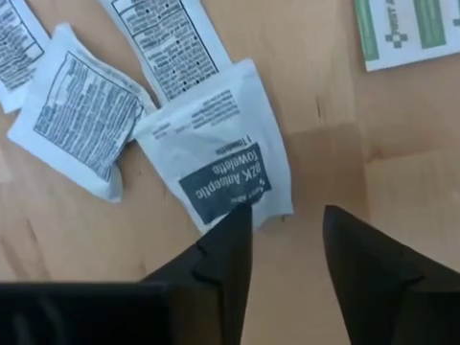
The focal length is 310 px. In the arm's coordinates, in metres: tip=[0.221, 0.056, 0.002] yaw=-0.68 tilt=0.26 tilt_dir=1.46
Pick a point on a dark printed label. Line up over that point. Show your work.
Dark printed label: pixel (225, 184)
Going straight down, the gripper lands at: (292, 224)
Error right in the image: about -0.024 m
Error up in the image: about 0.014 m
Image right, in the arm's axes = (cos(yaw), sin(yaw)) = (cos(-0.68), sin(-0.68)) = (0.778, -0.629)
Image up, in the arm's axes = (-sin(yaw), cos(yaw)) = (0.629, 0.778)
Move = error right * image right + error up * image up = -0.024 * (0.778, -0.629) + 0.014 * (0.629, 0.778) = (-0.010, 0.026) m
New position = tip + move = (0.221, 0.056) + (-0.010, 0.026) = (0.211, 0.082) m
Length of the move = sqrt((-0.010)^2 + 0.026^2) = 0.028 m
Lined up to begin with (within 0.02 m)? 0.028 >= 0.02, so no
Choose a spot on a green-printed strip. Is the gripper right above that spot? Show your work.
Green-printed strip: pixel (418, 28)
Going straight down, the gripper lands at: (292, 224)
Error right in the image: about 0.037 m
Error up in the image: about 0.064 m
Image right, in the arm's axes = (cos(yaw), sin(yaw)) = (cos(-0.68), sin(-0.68)) = (0.778, -0.629)
Image up, in the arm's axes = (-sin(yaw), cos(yaw)) = (0.629, 0.778)
Move = error right * image right + error up * image up = 0.037 * (0.778, -0.629) + 0.064 * (0.629, 0.778) = (0.069, 0.027) m
New position = tip + move = (0.221, 0.056) + (0.069, 0.027) = (0.290, 0.083) m
Length of the move = sqrt(0.069^2 + 0.027^2) = 0.074 m
Lined up (within 0.02 m)? 0.074 >= 0.02, so no
